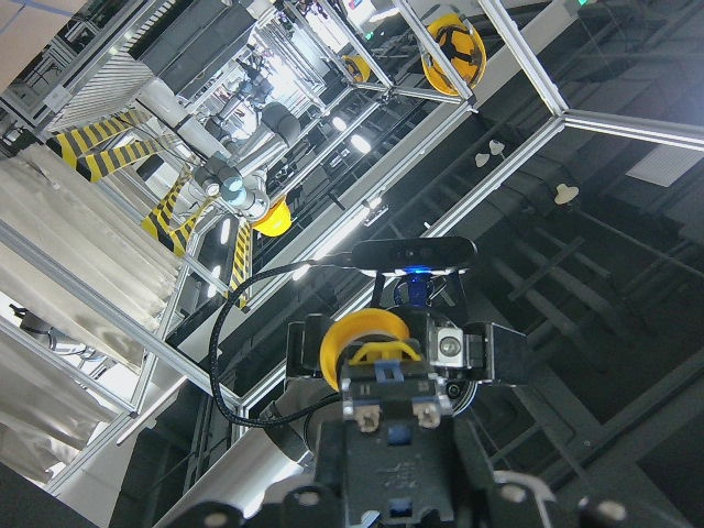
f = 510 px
Prompt: The spot at [634, 513] and the spot at [340, 325]: which is further from the camera?
[1] the spot at [340, 325]
[2] the spot at [634, 513]
Response: [1]

Prompt: Does the spot at [375, 347] sit beyond the 400 millimeters mark from the camera?
[1] Yes
[2] No
Response: [2]

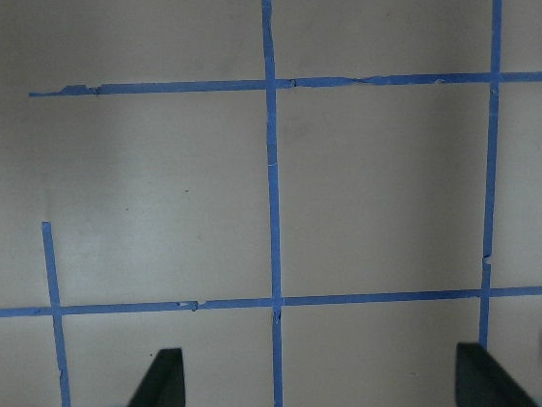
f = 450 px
Prompt: The spot at [76, 312] and the spot at [466, 389]: which is further from the camera?
[1] the spot at [466, 389]
[2] the spot at [76, 312]
Response: [2]

Prompt: Does the spot at [441, 130] sit beyond the 1000 millimeters mark from the camera?
[1] Yes
[2] No
Response: [2]

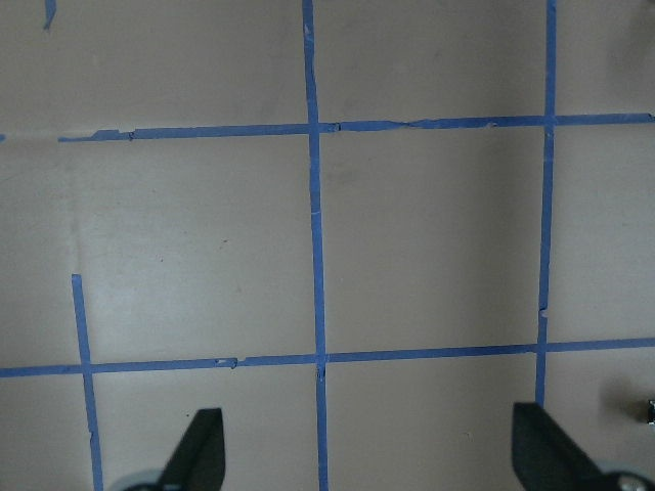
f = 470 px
Prompt: Does the spot at [43, 312] sit beyond the 360 millimeters mark from the camera?
[1] Yes
[2] No
Response: [1]

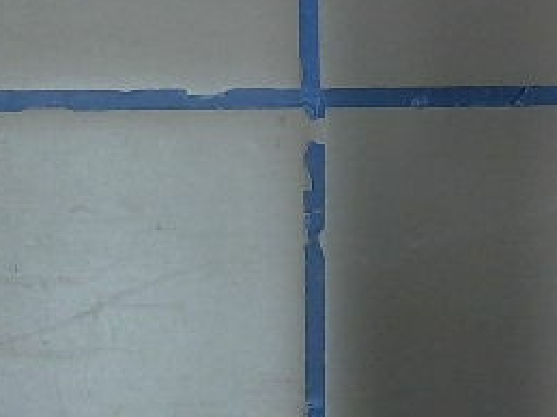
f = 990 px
Prompt: Does the spot at [403, 67] sit beyond the 300 millimeters mark from the camera?
[1] Yes
[2] No
Response: [1]

